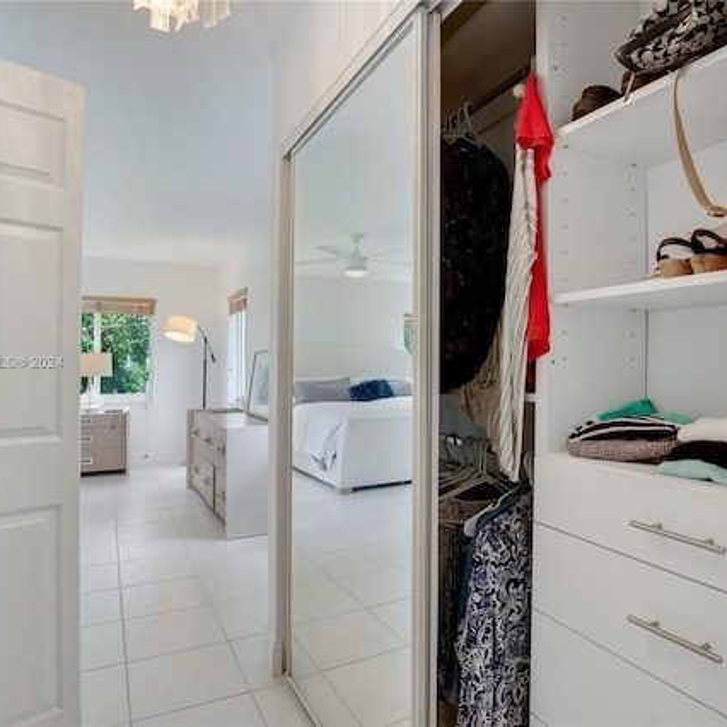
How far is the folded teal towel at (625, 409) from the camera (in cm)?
115.0
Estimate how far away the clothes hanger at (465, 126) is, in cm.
147.9
